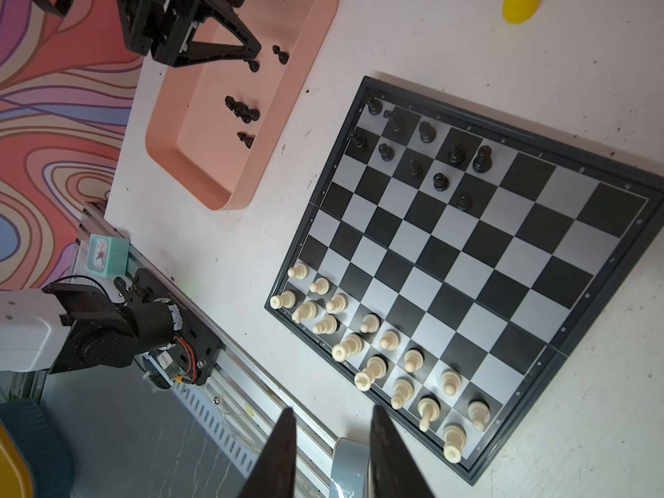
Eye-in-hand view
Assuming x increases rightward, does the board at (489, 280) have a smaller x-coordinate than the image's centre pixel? no
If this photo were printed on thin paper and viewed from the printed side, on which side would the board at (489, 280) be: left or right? right
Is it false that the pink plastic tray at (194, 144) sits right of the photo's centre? yes
